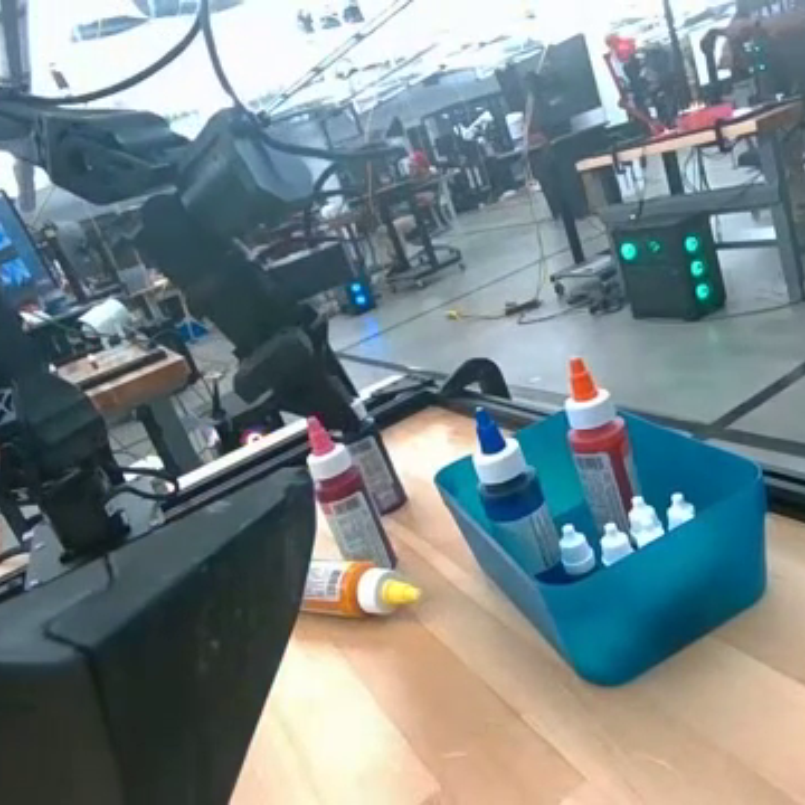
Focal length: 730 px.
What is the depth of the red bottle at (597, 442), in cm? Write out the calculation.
Physical size ≈ 3.0 cm
Endpoints: (573, 449), (627, 435)
Size in pixels = √((627 - 573)² + (449 - 435)²) = 56 px
Distance = focal length × physical size / size in pixels = 730 × 3.0 / 56 = 39.1 cm
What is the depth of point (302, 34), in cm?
394.0
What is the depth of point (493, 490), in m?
0.384
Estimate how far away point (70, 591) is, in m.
0.068
